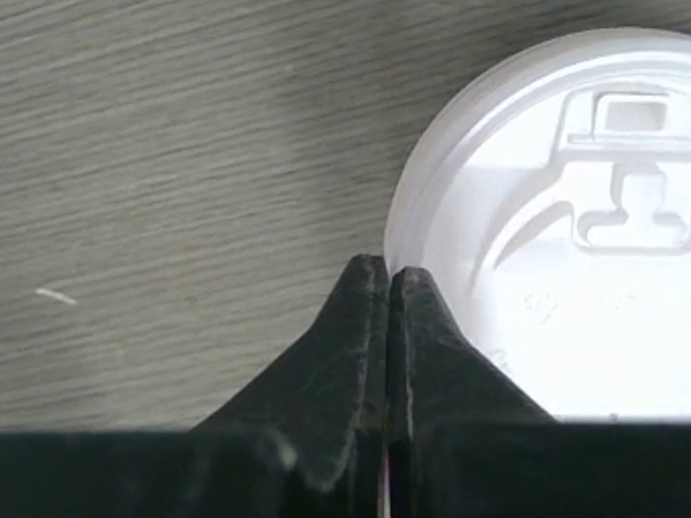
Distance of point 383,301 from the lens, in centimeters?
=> 12.7 cm.
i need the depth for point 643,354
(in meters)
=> 0.172 m.
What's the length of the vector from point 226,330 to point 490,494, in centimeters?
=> 18.7 cm.
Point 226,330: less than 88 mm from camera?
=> No.
